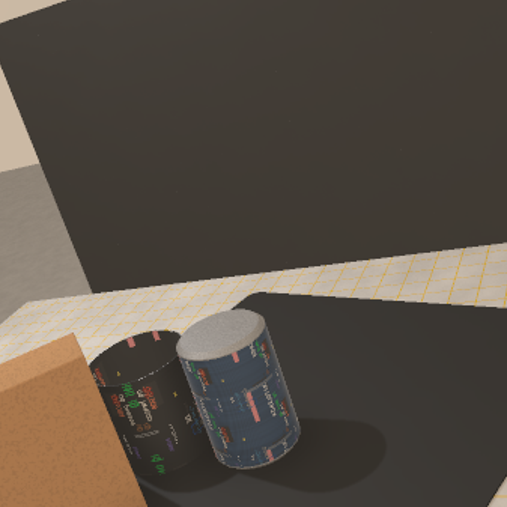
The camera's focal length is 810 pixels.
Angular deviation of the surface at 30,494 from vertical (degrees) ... 0
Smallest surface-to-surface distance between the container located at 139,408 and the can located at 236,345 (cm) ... 0.8
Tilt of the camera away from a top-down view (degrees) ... 70
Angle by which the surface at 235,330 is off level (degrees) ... 0
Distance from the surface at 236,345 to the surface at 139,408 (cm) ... 10.8
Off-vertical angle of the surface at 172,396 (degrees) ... 1
